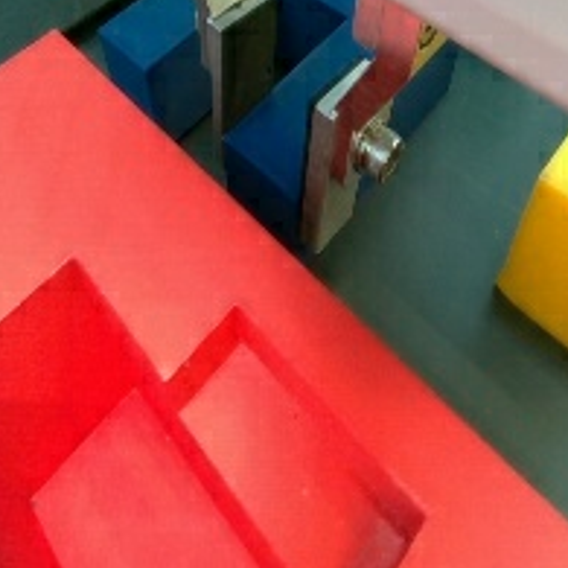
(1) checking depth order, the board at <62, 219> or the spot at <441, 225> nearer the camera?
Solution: That would be the board at <62, 219>.
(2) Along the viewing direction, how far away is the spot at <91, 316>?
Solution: It's 10.3 centimetres away.
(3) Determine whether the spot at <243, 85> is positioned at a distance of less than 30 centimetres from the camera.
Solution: yep
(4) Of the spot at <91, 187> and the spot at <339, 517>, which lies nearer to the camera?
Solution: Going with the spot at <339, 517>.
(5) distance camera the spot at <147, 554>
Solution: The spot at <147, 554> sits about 11.0 centimetres away.
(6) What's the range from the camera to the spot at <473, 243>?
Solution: 16.0 centimetres.
